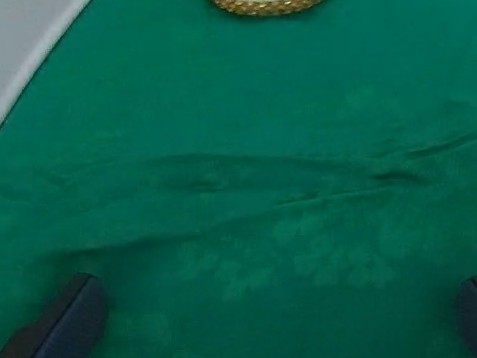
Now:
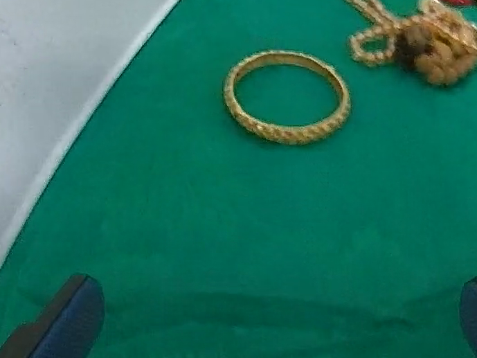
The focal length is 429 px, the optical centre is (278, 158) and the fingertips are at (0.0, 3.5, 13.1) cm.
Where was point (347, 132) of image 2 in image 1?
[336, 2]
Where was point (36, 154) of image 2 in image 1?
[12, 54]
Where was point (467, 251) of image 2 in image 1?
out of view
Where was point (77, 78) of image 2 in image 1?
out of view
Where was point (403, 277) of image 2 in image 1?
[406, 130]
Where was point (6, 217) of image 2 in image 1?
out of view
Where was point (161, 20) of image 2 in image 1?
out of view
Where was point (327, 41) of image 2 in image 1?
out of view
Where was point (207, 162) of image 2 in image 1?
[184, 41]
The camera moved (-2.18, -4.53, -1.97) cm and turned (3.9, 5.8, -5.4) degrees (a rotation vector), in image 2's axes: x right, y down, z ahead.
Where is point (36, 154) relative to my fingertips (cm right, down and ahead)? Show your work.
Match in image 1: (12, 54)
Lens distortion: too large to triangulate
Depth by eye ≈ 17.1 cm
Right of the camera ≈ -10.9 cm
Down from the camera ≈ -0.2 cm
Offset = (right, down, depth) - fingertips = (-10.9, -0.2, 17.1) - (0.0, 3.5, 13.1) = (-10.9, -3.7, 4.0) cm
Would the fingertips close on that exact spot? no
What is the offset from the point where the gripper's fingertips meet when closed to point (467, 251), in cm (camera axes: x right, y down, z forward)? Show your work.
Match in image 1: out of view, so can't triangulate
Depth by eye ≈ 17.5 cm
Right of the camera ≈ 8.4 cm
Down from the camera ≈ 4.1 cm
Offset = (right, down, depth) - fingertips = (8.4, 4.1, 17.5) - (0.0, 3.5, 13.1) = (8.4, 0.6, 4.4) cm
Would the fingertips close on that exact spot? no
